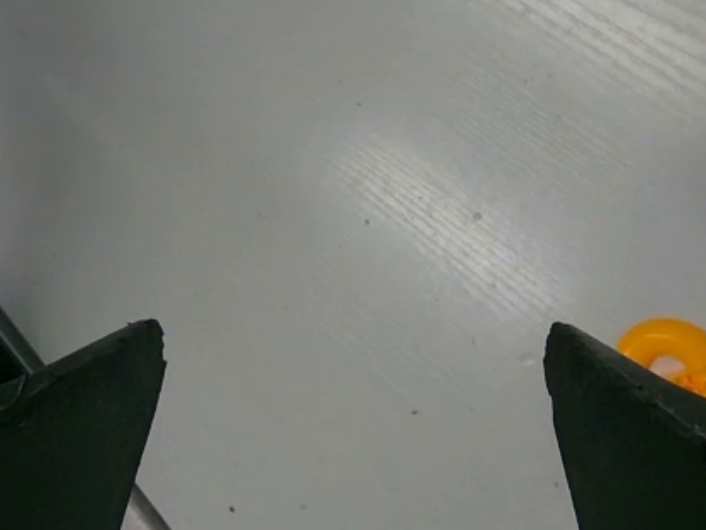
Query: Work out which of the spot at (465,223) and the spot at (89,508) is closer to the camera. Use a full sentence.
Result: Looking at the spot at (465,223) and the spot at (89,508), the camera sits closer to the spot at (89,508).
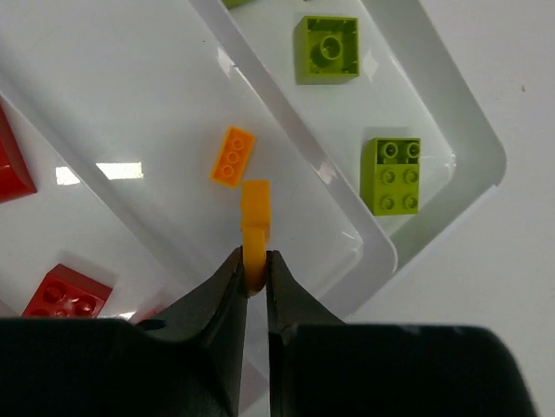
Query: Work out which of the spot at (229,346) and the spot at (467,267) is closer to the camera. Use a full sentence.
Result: Looking at the spot at (229,346) and the spot at (467,267), the camera sits closer to the spot at (229,346).
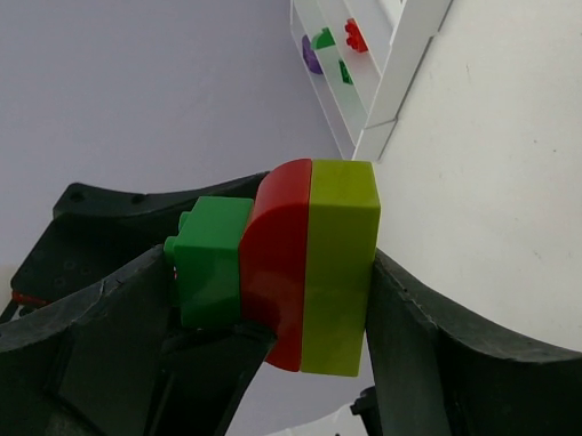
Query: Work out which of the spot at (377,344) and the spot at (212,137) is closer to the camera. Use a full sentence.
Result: Looking at the spot at (377,344) and the spot at (212,137), the camera sits closer to the spot at (377,344).
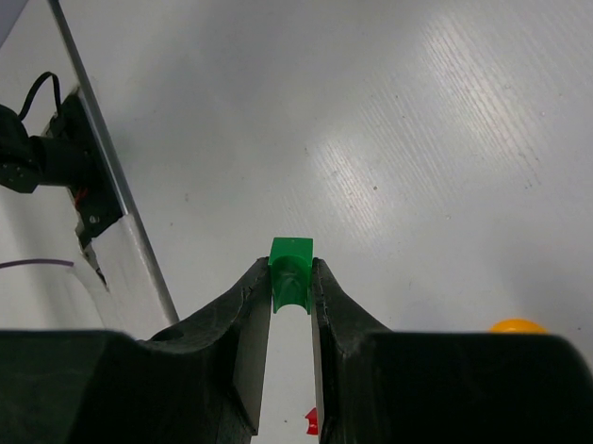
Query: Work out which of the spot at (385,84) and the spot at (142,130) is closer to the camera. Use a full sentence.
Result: Looking at the spot at (385,84) and the spot at (142,130), the camera sits closer to the spot at (385,84).
